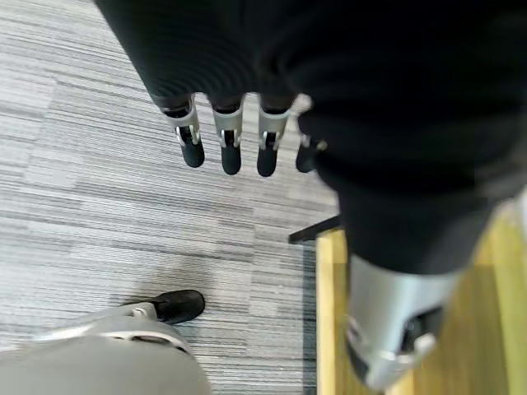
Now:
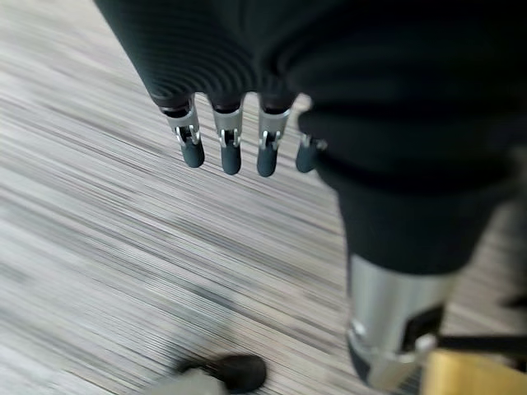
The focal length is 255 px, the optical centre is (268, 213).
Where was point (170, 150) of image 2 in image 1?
[49, 115]
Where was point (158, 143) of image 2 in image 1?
[33, 110]
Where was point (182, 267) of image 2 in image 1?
[103, 229]
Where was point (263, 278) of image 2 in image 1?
[186, 220]
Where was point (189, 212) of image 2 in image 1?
[94, 176]
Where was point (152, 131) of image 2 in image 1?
[22, 97]
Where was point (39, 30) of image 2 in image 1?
out of view
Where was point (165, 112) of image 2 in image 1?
on the gripper
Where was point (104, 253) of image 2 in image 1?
[15, 236]
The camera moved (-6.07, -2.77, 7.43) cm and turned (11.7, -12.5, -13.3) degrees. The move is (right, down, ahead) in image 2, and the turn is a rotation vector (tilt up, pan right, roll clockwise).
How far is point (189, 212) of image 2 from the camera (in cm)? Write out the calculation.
Match in image 1: (94, 176)
Lens distortion: small
With the camera's turn undone = (94, 176) rotated by (-11.7, 12.5, 13.3) degrees = (174, 201)
Disparity in x = 174 − 189 = -15 px
Pixels from centre = 174 − 268 = -94 px
Depth = (focal length × move right − pixels from centre × move ahead) / disparity = (255 × (-6.07) − (-94) × 7.43) / (-15) = (-1547.85 − (-698.42)) / (-15) = -849.43 / (-15) = 56.6 cm
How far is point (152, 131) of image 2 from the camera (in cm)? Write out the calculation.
Match in image 1: (22, 97)
Lens distortion: small
With the camera's turn undone = (22, 97) rotated by (-11.7, 12.5, 13.3) degrees = (144, 131)
Disparity in x = 144 − 152 = -8 px, too small to triangulate
Depth ≈ 64.2 cm
